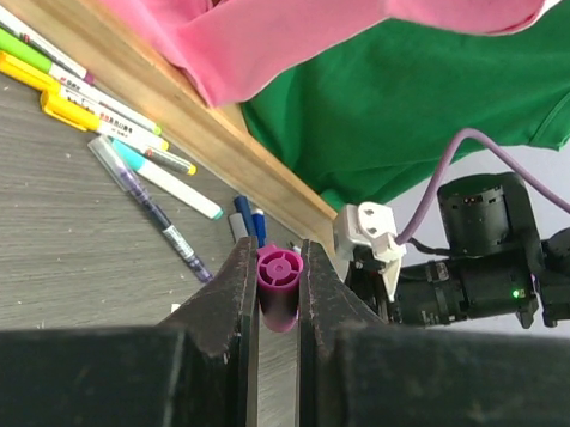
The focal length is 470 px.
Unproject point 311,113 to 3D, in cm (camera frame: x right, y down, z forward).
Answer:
(2.9, -11.0, 50.8)

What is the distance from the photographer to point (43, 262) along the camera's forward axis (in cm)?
26.9

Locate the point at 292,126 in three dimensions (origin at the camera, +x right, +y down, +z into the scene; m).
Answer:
(0.009, -0.099, 0.526)

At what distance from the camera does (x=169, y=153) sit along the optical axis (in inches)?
15.24

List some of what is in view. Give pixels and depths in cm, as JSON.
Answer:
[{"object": "stubby magenta plastic cap", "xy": [279, 272], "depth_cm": 12.0}]

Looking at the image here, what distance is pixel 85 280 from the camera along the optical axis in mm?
290

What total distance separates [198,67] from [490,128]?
26.1 cm

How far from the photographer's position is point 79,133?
32.3 centimetres

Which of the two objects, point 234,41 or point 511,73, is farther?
point 511,73

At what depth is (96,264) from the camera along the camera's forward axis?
11.82 inches

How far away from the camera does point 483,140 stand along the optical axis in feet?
1.327

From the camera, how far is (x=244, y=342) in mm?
84

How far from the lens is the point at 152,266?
342 mm

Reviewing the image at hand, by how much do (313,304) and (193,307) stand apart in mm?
23

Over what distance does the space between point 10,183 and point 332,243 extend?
14.73 inches

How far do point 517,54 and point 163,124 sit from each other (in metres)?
0.314

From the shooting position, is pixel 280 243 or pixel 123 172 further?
pixel 280 243

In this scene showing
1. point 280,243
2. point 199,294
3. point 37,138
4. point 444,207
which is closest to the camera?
point 199,294
